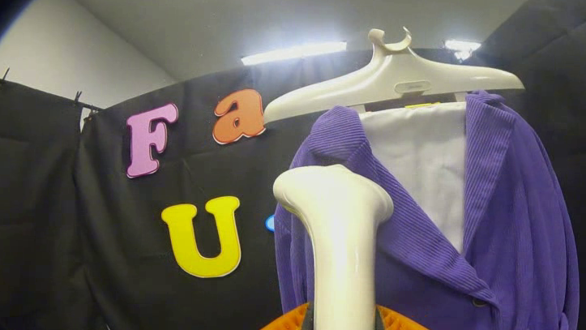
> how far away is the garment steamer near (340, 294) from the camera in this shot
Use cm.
Close to 10.8 centimeters.
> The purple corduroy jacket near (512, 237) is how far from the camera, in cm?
About 20.2 centimeters.
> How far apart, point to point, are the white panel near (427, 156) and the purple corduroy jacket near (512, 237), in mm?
Roughly 145 millimeters.
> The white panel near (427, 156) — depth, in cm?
Maybe 26.3 centimeters.
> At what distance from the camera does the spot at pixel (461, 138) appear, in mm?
Its depth is about 258 millimeters.
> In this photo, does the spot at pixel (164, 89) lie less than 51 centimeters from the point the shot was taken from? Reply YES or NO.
NO
